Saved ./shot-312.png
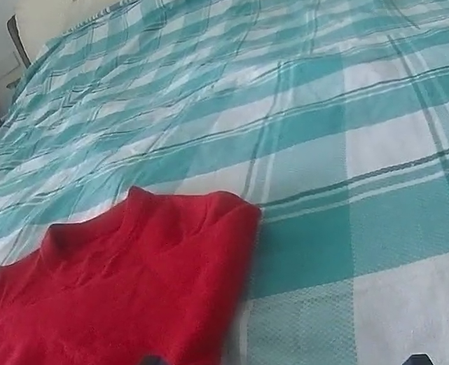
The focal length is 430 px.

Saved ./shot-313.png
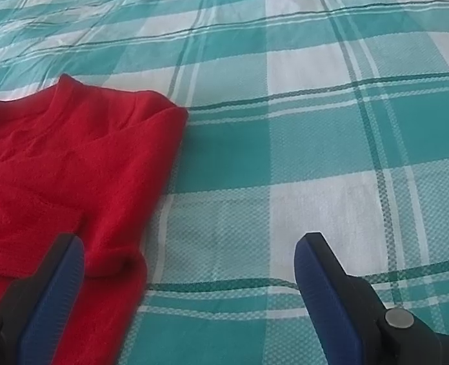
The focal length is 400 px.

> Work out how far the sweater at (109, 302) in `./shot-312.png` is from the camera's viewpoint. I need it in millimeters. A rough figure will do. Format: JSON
{"answer_mm": 331}
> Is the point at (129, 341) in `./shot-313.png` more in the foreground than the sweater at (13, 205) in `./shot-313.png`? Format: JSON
{"answer": true}
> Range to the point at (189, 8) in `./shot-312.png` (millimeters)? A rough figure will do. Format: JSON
{"answer_mm": 1359}
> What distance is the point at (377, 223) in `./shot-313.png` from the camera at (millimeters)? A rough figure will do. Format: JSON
{"answer_mm": 237}
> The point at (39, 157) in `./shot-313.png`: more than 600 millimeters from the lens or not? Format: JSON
{"answer": false}
